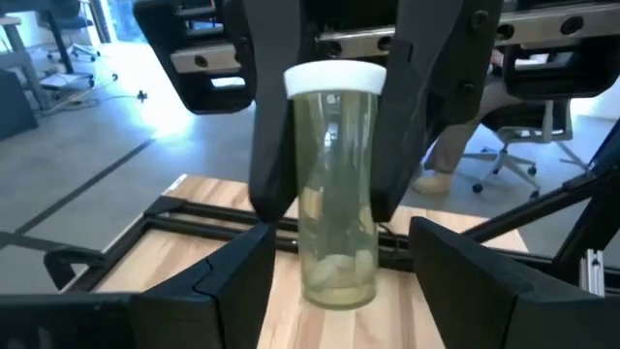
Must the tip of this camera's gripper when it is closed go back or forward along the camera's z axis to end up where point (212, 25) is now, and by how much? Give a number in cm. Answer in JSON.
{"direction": "forward", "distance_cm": 2.8}

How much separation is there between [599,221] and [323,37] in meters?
0.516

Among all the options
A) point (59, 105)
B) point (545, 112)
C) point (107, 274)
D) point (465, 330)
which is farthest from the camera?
point (59, 105)

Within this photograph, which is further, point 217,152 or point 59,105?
point 59,105

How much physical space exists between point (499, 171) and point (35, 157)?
11.778 feet

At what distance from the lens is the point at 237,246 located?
82 millimetres

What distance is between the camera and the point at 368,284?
8.7cm

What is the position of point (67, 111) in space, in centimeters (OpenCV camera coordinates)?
(-248.0, -67.1, 313.0)

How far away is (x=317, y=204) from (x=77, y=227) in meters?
2.174

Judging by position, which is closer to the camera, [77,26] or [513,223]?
[513,223]

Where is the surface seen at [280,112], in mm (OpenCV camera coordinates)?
(-8, -17, 81)

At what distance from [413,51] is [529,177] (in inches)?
107.98

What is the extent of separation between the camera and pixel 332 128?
0.248ft

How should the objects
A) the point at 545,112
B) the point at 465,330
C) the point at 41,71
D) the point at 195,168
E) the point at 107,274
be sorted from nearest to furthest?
1. the point at 465,330
2. the point at 107,274
3. the point at 545,112
4. the point at 195,168
5. the point at 41,71

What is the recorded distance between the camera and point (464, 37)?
3.56 inches

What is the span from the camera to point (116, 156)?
2.440m

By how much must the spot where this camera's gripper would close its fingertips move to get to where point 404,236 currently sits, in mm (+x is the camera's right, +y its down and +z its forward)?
(161, 91, 479)

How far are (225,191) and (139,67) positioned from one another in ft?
15.060

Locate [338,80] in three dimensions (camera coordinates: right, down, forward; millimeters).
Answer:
(6, -23, 75)

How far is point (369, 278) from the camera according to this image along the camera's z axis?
86mm

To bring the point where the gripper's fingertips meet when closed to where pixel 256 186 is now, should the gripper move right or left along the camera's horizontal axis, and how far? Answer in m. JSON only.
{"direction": "left", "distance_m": 0.024}

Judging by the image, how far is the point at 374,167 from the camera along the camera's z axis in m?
0.075

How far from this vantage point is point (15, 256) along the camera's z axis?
1.570 metres

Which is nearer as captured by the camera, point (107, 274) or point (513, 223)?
point (513, 223)

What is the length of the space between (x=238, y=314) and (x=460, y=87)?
0.096 m

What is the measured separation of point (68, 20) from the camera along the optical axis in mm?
3563

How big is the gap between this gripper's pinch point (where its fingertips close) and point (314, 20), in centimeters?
7.7
